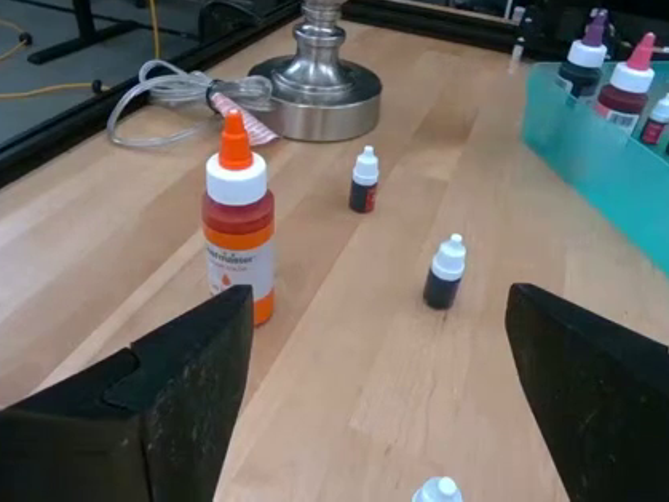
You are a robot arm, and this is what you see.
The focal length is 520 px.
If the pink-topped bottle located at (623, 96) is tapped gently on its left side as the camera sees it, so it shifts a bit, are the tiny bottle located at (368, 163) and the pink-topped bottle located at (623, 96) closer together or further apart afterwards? Further apart
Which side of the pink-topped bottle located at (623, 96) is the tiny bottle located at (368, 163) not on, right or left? Right
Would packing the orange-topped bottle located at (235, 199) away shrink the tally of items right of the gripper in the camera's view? No
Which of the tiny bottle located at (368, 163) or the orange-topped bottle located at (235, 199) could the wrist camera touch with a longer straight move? The tiny bottle
